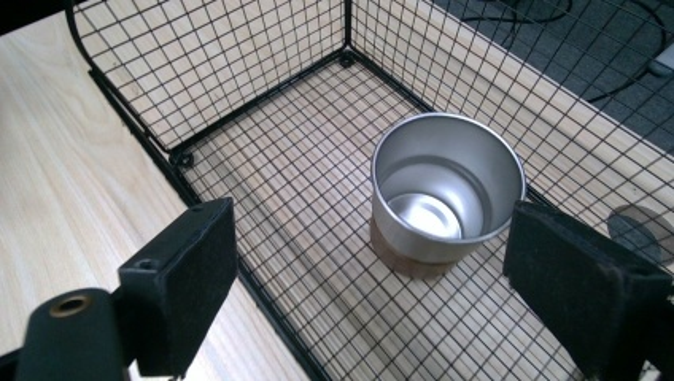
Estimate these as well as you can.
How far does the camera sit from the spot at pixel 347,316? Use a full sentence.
From the lens, the spot at pixel 347,316 is about 23.2 cm away.
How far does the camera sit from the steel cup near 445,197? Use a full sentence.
From the lens, the steel cup near 445,197 is about 25.3 cm away.
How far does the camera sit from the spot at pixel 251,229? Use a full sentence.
From the lens, the spot at pixel 251,229 is about 26.1 cm away.
